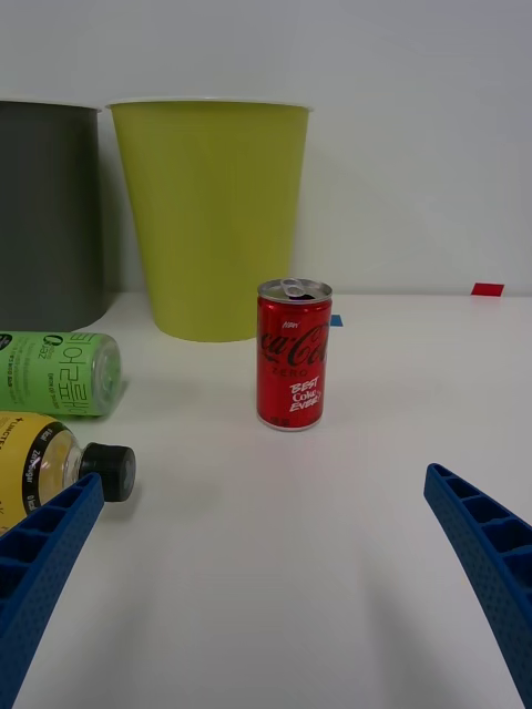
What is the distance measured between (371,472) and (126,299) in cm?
42.7

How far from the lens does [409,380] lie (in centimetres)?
40.4

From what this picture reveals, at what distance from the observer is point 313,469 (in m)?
0.293

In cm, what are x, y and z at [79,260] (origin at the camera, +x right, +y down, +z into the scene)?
(-20.3, -10.4, 47.4)

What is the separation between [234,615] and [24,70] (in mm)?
602

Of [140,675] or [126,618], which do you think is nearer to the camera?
[140,675]

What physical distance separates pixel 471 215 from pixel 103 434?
1.766 ft

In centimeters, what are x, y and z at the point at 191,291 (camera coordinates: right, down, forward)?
(-7.5, -6.5, 44.7)

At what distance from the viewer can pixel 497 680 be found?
17.8 cm

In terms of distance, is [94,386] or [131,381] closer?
[94,386]

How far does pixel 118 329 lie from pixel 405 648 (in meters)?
0.420

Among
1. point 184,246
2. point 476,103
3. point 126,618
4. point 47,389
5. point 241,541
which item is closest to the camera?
point 126,618

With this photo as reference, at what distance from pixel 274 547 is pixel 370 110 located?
1.671 ft

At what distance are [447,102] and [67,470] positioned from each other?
57.0 cm

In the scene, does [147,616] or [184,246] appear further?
[184,246]

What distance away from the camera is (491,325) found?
0.529 meters

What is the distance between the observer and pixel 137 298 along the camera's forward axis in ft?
1.960

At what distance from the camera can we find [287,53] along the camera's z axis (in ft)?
1.622

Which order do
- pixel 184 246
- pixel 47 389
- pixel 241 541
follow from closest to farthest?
pixel 241 541 → pixel 47 389 → pixel 184 246

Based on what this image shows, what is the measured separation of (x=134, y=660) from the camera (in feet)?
0.599

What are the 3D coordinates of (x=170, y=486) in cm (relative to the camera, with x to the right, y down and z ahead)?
(-6.0, 8.3, 27.5)

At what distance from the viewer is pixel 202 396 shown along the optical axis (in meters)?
0.374

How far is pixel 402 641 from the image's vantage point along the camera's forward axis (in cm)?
19.1
